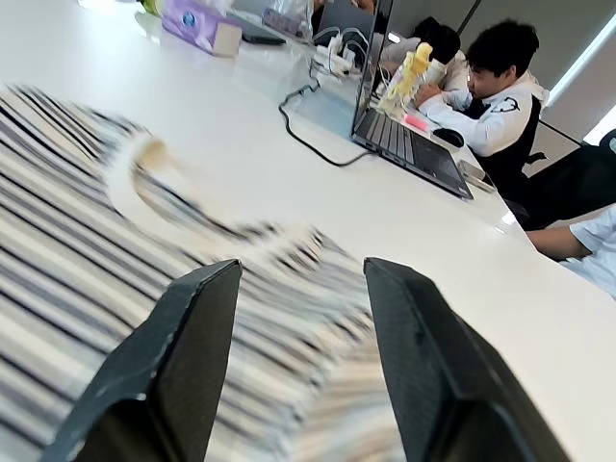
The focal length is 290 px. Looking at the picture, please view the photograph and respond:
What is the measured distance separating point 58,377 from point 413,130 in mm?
892

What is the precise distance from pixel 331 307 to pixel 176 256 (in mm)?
103

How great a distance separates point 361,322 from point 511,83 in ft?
4.28

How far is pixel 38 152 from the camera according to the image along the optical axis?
189 millimetres

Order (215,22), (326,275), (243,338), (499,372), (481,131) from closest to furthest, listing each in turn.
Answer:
(499,372), (243,338), (326,275), (215,22), (481,131)

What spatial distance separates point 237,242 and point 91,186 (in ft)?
0.32

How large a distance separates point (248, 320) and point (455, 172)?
59.3 centimetres

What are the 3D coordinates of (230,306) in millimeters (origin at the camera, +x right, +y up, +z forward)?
(-24, -19, 94)

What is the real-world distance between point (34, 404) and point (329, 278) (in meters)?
0.16

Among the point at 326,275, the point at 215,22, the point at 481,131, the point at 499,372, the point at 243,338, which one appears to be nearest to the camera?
the point at 499,372

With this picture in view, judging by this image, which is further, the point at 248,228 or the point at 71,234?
the point at 248,228

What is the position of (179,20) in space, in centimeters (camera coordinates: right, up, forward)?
(-23.5, 42.5, 54.3)

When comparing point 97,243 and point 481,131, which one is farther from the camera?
point 481,131

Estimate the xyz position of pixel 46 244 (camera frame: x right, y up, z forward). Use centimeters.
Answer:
(-13.0, 0.2, 14.7)

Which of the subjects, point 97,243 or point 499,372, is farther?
point 97,243

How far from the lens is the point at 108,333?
0.13 meters

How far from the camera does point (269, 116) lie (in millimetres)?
424

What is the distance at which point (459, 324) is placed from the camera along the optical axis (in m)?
0.06

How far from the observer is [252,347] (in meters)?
0.15

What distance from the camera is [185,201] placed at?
21.3cm

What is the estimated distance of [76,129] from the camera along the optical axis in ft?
0.73

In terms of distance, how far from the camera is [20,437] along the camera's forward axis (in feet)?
0.31

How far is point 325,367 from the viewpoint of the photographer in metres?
0.16
